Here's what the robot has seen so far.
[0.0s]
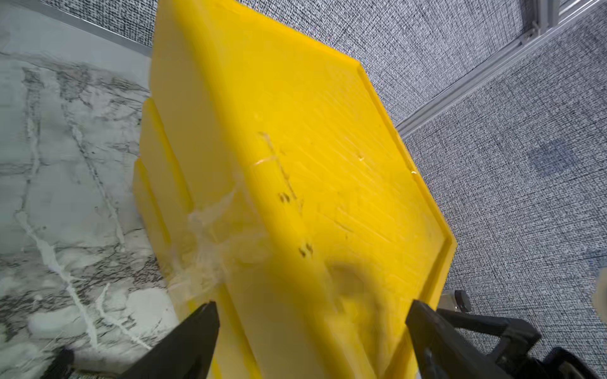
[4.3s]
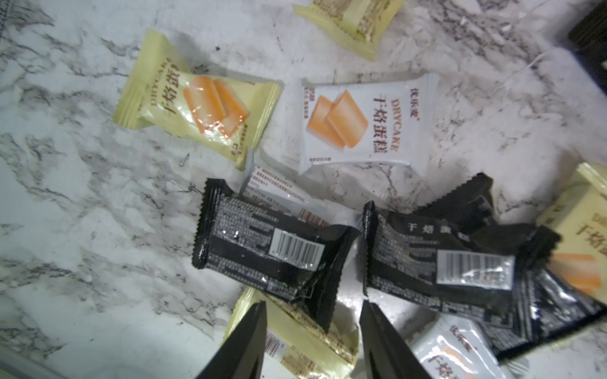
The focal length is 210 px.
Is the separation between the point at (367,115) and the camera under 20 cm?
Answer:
Yes
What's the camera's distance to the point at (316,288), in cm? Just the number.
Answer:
11.3
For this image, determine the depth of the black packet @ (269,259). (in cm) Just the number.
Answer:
11.2
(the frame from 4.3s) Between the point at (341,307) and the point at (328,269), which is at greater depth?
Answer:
point at (341,307)
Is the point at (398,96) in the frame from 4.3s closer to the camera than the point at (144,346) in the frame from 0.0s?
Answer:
Yes
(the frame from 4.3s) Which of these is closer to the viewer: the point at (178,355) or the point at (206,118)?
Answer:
point at (206,118)
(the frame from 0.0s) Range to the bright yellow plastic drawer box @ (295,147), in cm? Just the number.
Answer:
10.3
